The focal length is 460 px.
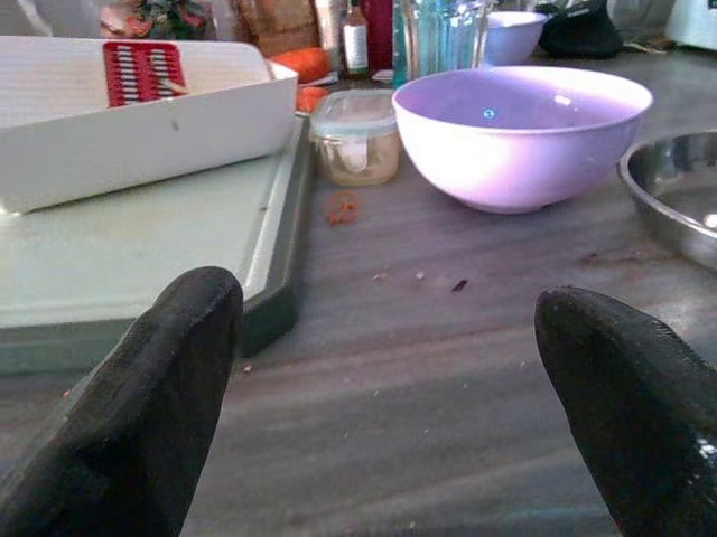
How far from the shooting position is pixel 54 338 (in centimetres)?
17.5

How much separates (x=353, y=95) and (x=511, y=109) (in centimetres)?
11.7

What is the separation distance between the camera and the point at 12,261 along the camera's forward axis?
22.4 centimetres

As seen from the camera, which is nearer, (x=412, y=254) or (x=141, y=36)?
(x=412, y=254)

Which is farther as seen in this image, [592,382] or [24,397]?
[24,397]

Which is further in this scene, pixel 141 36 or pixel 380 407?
pixel 141 36

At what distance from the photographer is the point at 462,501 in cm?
13.2

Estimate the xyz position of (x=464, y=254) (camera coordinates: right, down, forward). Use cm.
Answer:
(5.3, -0.8, 23.5)

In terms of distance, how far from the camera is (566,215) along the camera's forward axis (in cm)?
25.5

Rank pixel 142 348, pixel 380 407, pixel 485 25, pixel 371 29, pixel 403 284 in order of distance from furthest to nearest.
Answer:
pixel 371 29 > pixel 485 25 > pixel 403 284 > pixel 380 407 > pixel 142 348

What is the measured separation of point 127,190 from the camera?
283mm

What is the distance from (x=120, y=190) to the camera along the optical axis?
0.284 meters

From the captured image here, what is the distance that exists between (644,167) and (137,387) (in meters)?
0.284

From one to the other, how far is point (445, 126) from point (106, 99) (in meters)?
0.211

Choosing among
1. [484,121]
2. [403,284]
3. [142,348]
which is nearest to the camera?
[142,348]

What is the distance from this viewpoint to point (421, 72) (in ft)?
1.291

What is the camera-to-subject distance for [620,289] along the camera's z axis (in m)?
0.202

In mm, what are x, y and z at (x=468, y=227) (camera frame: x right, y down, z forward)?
(60, -24, 255)

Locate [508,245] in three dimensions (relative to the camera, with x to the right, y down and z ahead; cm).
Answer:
(7.7, -1.3, 23.7)

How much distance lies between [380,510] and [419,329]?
0.077 m

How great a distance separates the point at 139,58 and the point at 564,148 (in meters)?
0.280

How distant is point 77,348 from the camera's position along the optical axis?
0.176 meters

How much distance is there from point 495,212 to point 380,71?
0.432 metres
